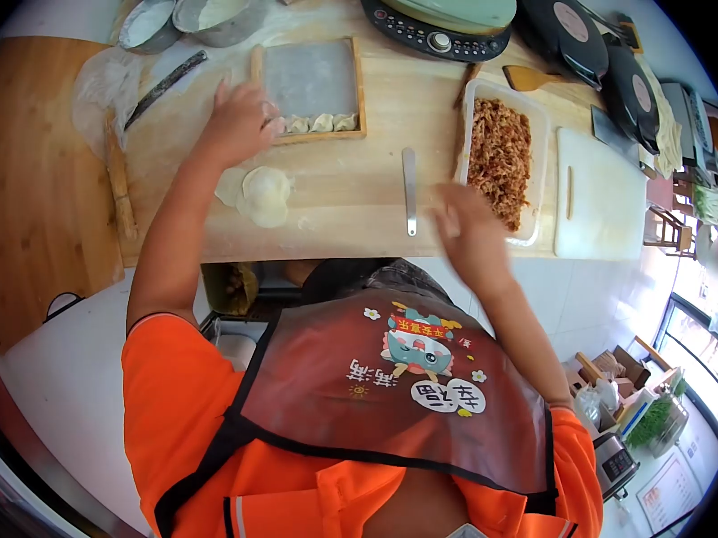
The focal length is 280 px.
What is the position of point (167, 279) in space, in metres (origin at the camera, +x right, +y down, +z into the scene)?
(-0.231, 0.010, 0.276)

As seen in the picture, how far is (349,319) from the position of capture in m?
0.266

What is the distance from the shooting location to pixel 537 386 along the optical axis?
27.3cm

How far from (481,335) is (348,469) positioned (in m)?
0.230

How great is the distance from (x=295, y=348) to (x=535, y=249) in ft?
1.712

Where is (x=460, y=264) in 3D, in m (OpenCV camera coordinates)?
(0.120, -0.006, 0.308)

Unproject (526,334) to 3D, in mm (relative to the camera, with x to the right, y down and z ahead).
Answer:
(204, 76, 282)

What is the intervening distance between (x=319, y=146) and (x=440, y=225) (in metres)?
0.254

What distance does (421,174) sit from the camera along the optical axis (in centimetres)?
45.8

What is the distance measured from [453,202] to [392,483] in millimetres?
299

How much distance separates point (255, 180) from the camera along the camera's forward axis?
44.6 cm

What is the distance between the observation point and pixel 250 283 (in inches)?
40.76

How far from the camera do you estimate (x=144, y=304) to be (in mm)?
262

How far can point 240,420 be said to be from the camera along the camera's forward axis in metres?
0.149

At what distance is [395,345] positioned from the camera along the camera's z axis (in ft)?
0.853

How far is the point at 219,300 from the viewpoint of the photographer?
107.0 centimetres
